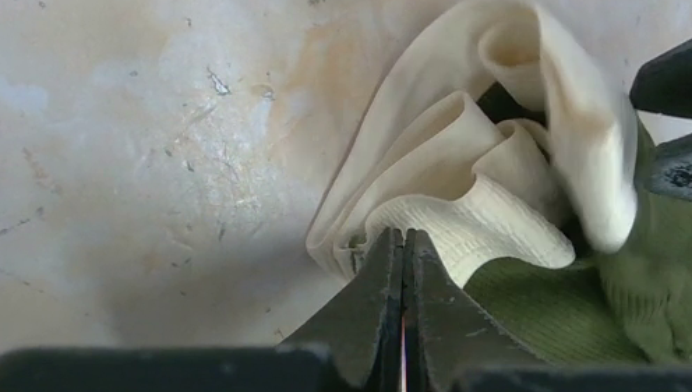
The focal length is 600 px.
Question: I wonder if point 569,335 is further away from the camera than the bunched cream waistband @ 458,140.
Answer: Yes

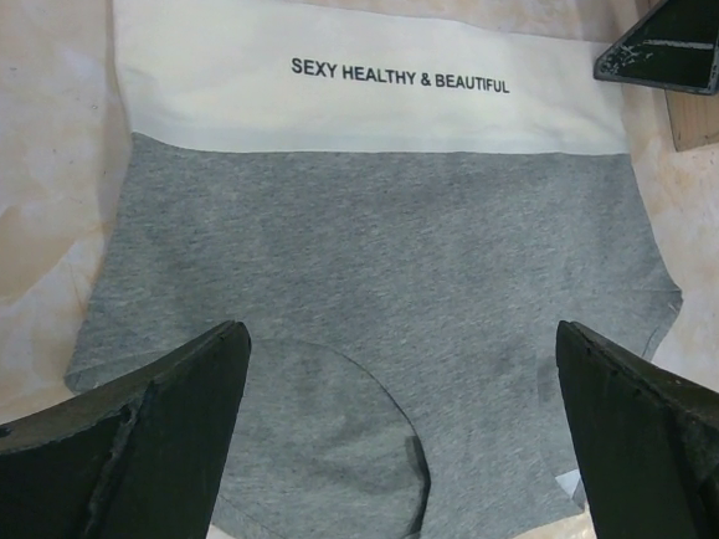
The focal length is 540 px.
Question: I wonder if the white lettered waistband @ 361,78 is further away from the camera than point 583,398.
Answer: Yes

